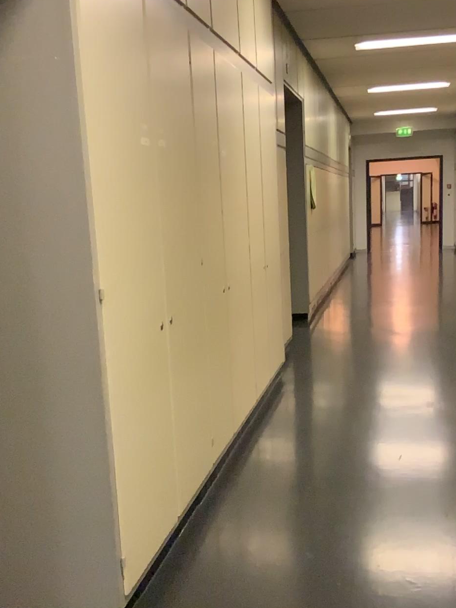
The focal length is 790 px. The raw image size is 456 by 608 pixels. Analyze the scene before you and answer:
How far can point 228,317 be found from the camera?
428 cm

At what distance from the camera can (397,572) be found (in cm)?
288

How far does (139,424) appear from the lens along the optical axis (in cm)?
274

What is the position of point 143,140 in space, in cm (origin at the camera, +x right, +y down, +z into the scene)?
(-30, -58, 285)

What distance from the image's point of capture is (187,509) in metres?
3.52

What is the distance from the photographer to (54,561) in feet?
8.31

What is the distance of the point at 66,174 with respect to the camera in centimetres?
236

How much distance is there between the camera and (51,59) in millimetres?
2321

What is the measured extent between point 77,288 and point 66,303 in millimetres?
59

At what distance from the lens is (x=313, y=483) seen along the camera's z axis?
3.82m

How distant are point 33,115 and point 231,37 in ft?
8.21

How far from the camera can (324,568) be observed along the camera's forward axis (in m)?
2.95

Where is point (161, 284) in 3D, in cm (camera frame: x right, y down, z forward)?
(-25, -7, 303)

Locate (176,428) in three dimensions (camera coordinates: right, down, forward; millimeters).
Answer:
(-210, 509, 3195)
